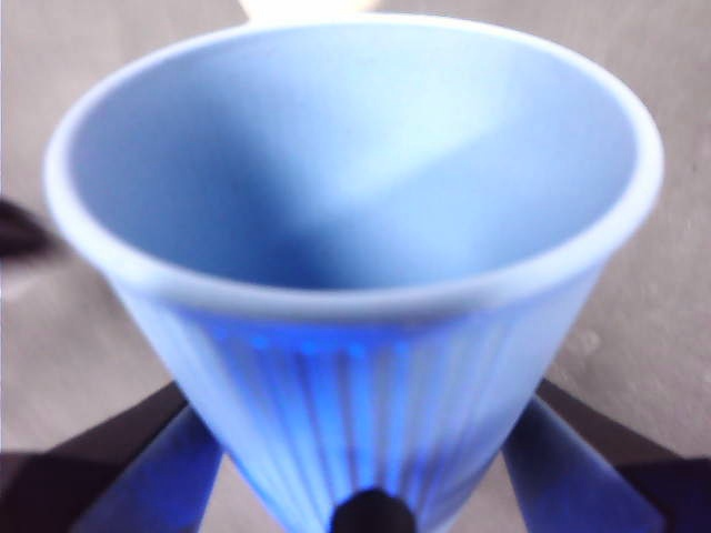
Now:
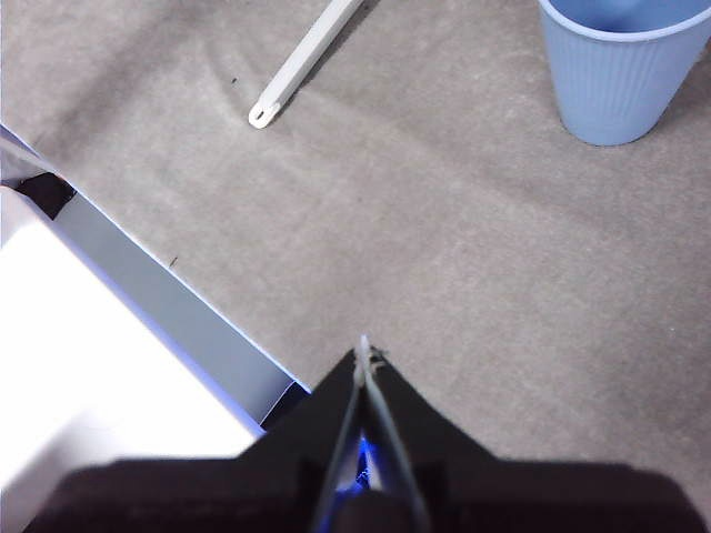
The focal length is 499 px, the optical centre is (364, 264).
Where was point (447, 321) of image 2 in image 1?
out of view
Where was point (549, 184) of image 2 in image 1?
hidden
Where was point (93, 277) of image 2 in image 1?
out of view
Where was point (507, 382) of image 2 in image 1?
out of view
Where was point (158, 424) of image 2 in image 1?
out of view
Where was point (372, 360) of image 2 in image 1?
on the gripper
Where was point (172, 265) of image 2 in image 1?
out of view
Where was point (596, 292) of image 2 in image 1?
out of view
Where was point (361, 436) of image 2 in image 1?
on the gripper
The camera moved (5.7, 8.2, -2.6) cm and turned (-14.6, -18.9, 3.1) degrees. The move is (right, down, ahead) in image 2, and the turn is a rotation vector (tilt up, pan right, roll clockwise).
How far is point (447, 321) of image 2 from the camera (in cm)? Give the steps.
In image 1: out of view, so can't triangulate
Depth by eye ≈ 29.7 cm
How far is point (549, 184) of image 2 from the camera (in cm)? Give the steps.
In image 1: hidden, so can't triangulate
Depth by eye ≈ 30.1 cm
